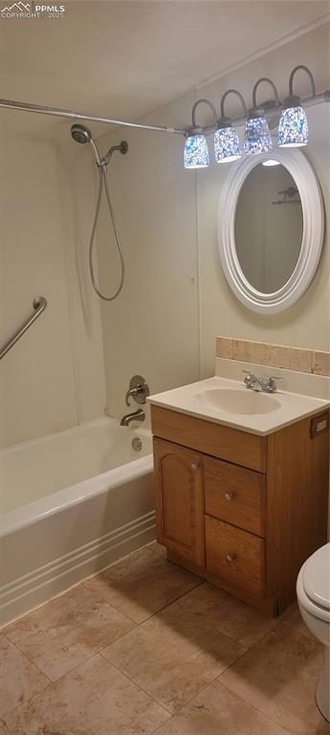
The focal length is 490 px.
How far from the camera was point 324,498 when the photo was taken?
1955mm

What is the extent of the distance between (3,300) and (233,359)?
130 centimetres

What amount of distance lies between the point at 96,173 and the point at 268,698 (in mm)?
2612

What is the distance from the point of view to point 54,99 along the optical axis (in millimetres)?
2197

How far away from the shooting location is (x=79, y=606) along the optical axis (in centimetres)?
197

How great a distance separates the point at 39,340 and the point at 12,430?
1.75 feet

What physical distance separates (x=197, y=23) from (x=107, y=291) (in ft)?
5.14

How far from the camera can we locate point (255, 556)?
70.1 inches

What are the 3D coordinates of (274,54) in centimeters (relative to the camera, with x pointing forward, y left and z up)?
(187, -41, 119)

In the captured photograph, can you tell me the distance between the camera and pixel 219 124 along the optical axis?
196 cm

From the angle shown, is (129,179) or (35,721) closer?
(35,721)

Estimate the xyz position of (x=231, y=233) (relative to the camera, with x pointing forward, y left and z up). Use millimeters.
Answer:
(2176, -295, 588)

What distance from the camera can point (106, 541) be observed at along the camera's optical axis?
2.20m

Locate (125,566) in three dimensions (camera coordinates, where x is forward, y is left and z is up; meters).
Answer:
(2.21, 0.18, -0.89)

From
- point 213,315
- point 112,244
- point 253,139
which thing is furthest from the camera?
point 112,244

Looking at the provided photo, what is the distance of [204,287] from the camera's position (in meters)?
2.37

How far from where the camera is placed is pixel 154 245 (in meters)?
2.59

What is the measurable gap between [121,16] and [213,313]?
1220 millimetres

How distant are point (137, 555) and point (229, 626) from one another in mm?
596

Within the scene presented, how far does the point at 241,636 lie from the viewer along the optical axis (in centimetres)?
178

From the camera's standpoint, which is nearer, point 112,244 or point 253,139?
point 253,139

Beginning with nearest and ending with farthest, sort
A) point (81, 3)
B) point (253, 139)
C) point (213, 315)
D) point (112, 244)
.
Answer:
point (81, 3) < point (253, 139) < point (213, 315) < point (112, 244)

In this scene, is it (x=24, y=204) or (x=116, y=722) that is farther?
(x=24, y=204)
